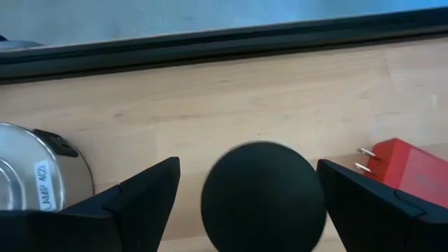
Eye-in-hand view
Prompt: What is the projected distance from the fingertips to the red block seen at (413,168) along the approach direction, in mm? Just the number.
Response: 38

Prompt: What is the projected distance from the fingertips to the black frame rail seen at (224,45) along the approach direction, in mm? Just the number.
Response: 111

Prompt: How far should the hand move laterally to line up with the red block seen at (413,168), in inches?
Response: right: 4.6

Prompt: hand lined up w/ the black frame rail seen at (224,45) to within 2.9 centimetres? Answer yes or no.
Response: No

